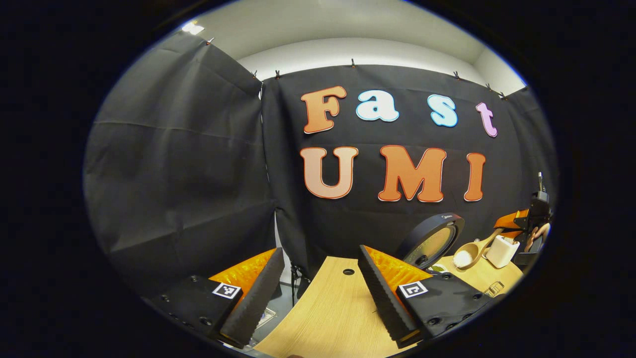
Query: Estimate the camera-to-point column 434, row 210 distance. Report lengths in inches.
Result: Approx. 27.5 in.
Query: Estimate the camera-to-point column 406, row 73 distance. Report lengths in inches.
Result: Approx. 26.7 in.
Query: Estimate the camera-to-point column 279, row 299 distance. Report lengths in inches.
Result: Approx. 42.8 in.
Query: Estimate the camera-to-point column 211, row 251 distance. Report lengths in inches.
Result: Approx. 19.3 in.
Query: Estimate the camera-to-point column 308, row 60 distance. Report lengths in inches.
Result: Approx. 34.1 in.
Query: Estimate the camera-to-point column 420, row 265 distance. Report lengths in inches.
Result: Approx. 14.2 in.
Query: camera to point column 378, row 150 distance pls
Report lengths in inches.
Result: Approx. 30.9 in.
